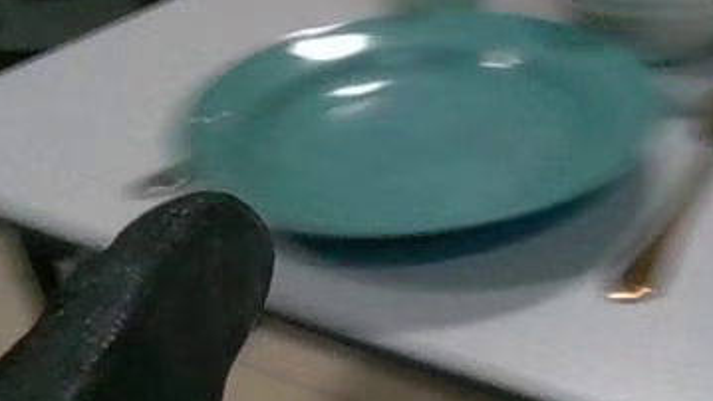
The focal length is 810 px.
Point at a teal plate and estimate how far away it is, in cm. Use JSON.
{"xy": [418, 122], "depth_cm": 43.5}
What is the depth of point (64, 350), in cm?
6.6
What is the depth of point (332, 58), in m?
0.47
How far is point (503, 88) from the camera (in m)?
0.46
